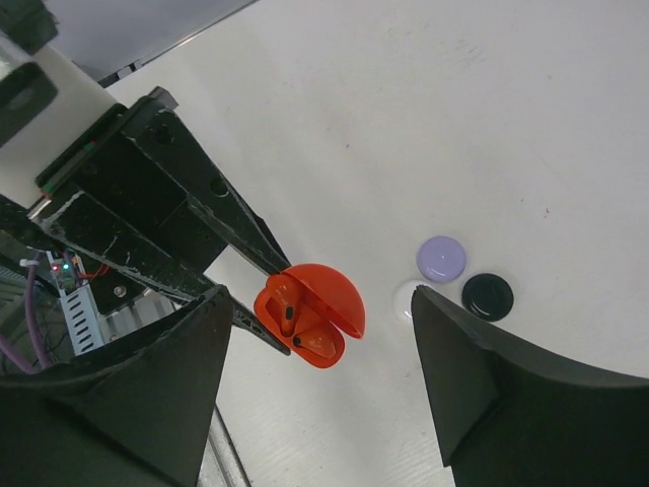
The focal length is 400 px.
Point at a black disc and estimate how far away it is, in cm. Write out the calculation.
Position in the image: (488, 294)
Edges: (466, 285), (511, 308)
Apparent span = sqrt((511 - 466)**2 + (308 - 285)**2) = 51 px
Actual span ~ 4.7 cm
Depth = focal length * actual span / apparent span = 400 * 4.7 / 51 = 36.9 cm
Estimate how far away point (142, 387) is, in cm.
7.7
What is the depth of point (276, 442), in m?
0.394
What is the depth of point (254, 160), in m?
0.498
